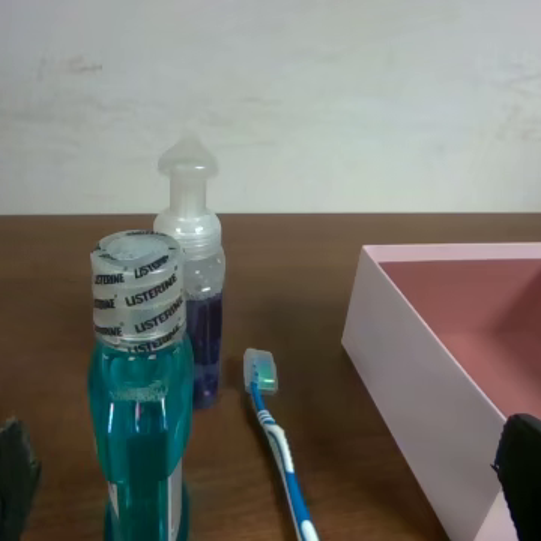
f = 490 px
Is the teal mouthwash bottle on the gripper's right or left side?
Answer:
left
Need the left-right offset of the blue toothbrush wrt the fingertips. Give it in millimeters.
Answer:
4 mm right
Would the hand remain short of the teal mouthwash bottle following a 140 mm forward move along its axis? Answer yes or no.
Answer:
no
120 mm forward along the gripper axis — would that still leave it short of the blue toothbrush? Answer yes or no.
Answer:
yes
